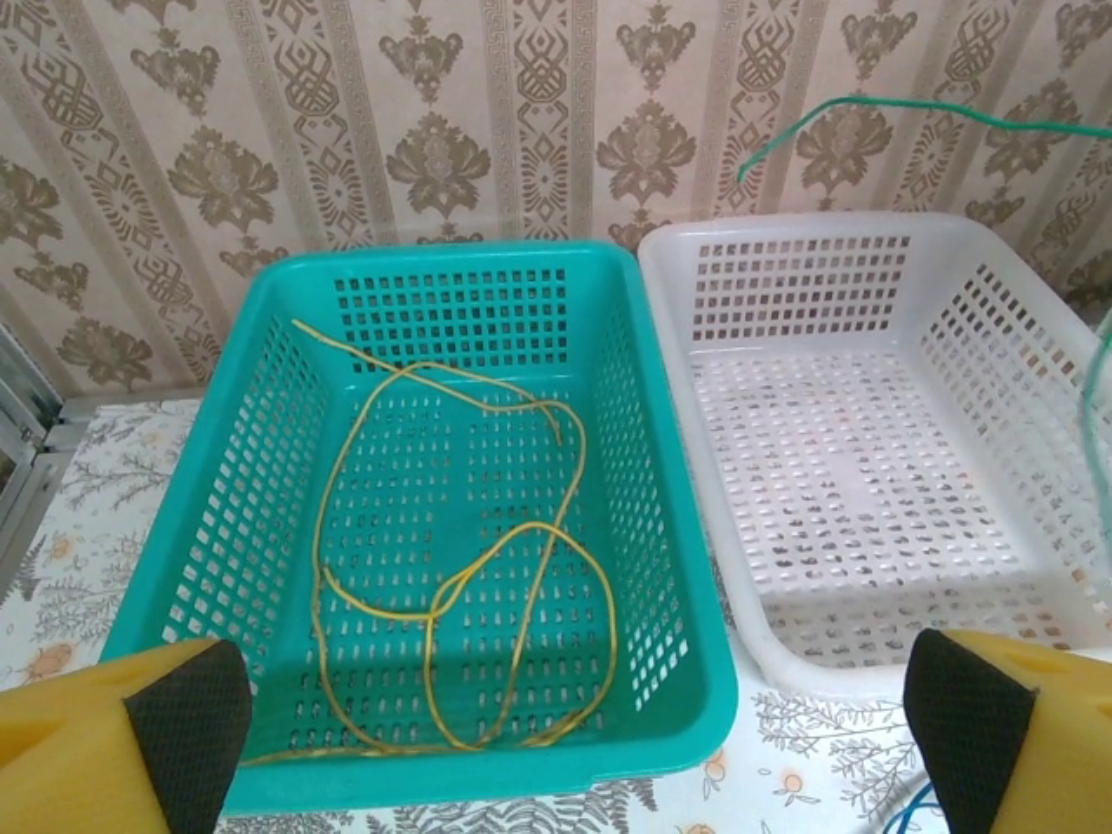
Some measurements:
Q: Not the length, the width: how wide is the teal basket (cm)? Number only.
A: 26.1
Q: In this picture, how far from the camera is the teal basket (cm)? Number only.
A: 42.5
